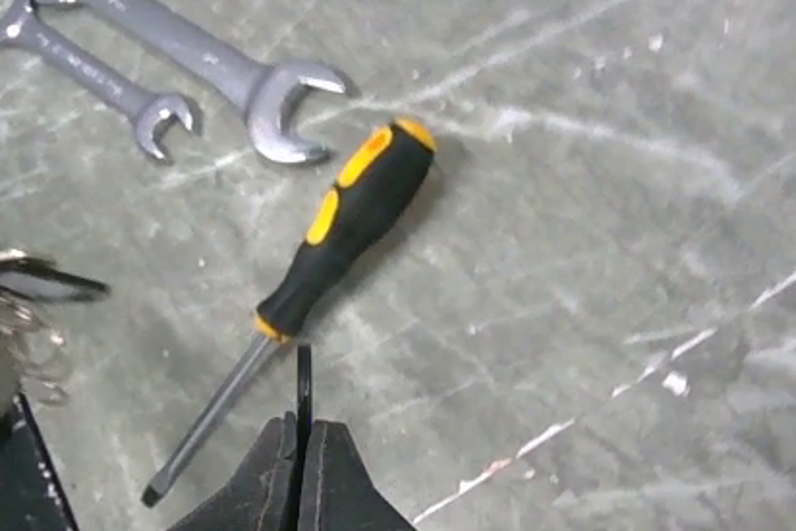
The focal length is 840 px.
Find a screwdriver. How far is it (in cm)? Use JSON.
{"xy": [377, 184], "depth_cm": 32.2}
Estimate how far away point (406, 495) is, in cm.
32.7
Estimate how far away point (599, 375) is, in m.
0.303
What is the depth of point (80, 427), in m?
0.399
